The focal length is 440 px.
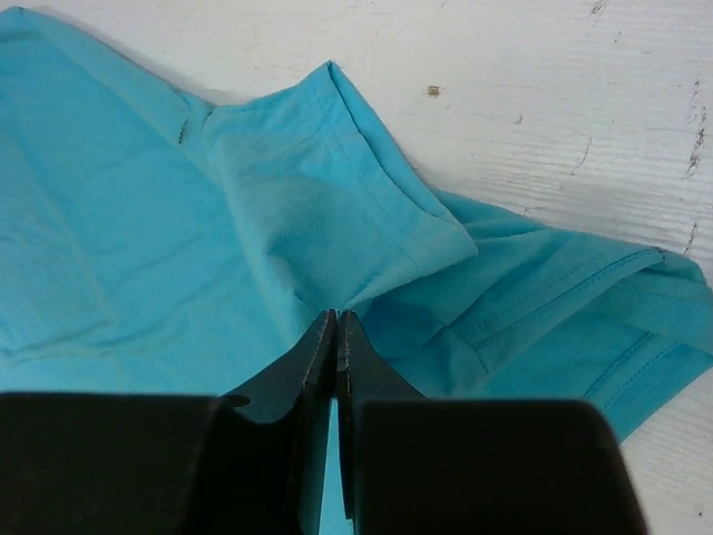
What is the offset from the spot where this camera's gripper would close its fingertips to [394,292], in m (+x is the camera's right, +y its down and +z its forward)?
(0.025, -0.007, 0.066)

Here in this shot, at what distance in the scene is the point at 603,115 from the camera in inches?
7.13

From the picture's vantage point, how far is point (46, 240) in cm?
37.4

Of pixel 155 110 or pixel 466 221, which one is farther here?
pixel 155 110

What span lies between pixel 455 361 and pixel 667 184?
0.382 ft

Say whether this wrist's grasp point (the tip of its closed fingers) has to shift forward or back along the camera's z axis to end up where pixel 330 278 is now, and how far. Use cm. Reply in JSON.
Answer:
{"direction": "forward", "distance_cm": 7.9}

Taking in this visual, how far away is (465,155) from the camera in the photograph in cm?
20.9

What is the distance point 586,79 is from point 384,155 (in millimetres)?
95

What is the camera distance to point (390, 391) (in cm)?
8.3

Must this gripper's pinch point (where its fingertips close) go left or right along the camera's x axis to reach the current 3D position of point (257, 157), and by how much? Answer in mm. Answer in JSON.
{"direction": "left", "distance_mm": 51}

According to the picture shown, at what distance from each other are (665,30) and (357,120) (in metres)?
0.136

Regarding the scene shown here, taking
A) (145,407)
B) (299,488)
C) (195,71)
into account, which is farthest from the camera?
(195,71)

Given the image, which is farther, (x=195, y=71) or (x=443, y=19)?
(x=195, y=71)

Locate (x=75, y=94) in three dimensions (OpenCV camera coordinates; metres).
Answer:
(-0.221, -0.141, 0.339)

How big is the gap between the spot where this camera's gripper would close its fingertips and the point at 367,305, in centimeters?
6.6

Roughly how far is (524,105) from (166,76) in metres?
0.234

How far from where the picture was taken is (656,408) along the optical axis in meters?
0.178

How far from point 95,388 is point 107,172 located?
0.179m

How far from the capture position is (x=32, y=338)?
39.7cm

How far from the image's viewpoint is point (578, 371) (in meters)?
0.193

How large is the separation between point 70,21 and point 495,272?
0.370 metres

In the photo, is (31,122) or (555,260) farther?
(31,122)

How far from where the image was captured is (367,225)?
0.224 metres

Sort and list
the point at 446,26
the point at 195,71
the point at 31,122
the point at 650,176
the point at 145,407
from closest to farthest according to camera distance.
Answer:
1. the point at 145,407
2. the point at 650,176
3. the point at 446,26
4. the point at 195,71
5. the point at 31,122

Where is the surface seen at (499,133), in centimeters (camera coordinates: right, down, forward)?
(6.6, -6.5, 20.1)

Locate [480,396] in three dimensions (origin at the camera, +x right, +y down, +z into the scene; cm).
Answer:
(6.1, 6.0, 21.3)

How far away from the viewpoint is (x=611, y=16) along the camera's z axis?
0.177 meters
